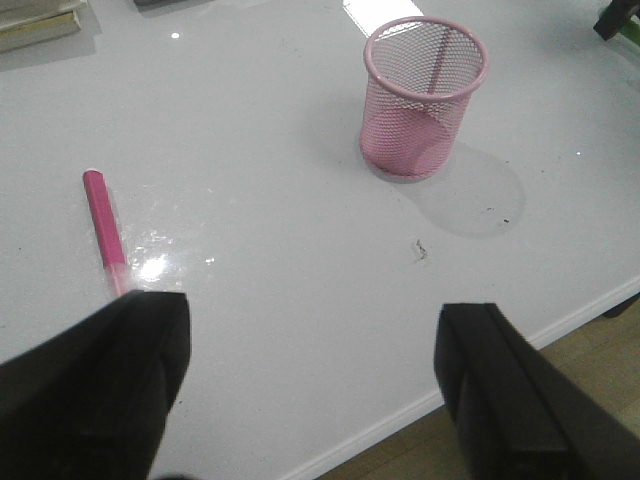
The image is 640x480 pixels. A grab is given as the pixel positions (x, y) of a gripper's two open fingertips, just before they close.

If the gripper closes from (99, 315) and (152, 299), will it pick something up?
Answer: No

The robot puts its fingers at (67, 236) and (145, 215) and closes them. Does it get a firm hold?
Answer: Yes

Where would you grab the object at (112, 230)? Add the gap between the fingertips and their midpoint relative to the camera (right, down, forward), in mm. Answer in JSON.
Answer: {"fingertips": [[83, 234], [130, 218]], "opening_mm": 37, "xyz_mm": [-169, 7, 390]}

